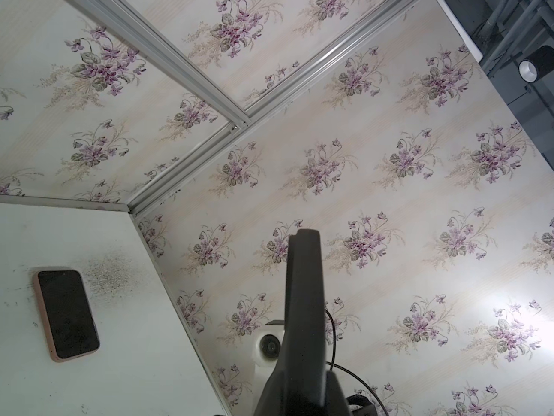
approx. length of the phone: 14.9 cm
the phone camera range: 48.0 cm
